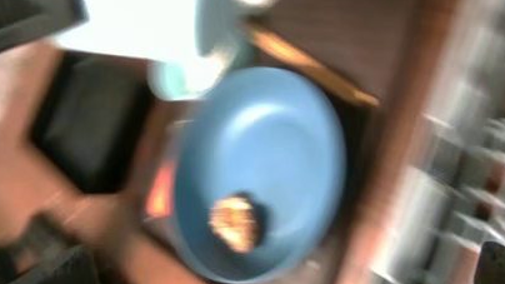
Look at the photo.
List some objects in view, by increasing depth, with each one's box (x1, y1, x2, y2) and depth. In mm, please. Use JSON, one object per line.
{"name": "brown cookie", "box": [209, 195, 259, 253], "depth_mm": 403}
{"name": "blue plate", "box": [172, 68, 346, 284], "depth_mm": 428}
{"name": "wooden stick", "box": [249, 25, 379, 106], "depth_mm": 468}
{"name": "black container", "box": [30, 53, 154, 194], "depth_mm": 648}

